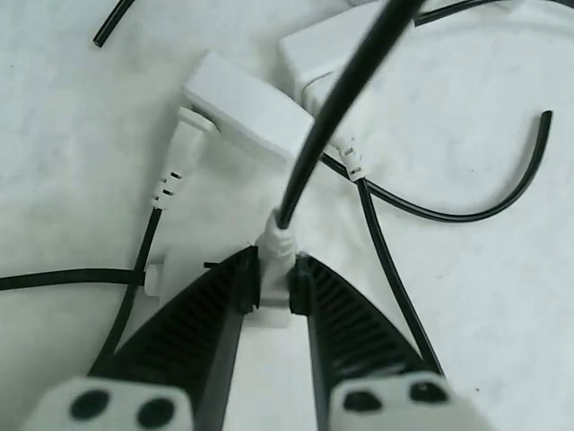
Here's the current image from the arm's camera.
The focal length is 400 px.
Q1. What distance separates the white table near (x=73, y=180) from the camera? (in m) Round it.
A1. 0.18 m

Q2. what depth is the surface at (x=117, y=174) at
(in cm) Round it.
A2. 18 cm

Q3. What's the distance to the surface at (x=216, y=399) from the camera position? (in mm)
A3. 93 mm

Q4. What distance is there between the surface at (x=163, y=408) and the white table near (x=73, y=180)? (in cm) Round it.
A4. 14 cm

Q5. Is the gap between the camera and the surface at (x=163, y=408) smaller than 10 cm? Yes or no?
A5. yes

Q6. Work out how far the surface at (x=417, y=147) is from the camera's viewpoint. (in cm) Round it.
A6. 18 cm

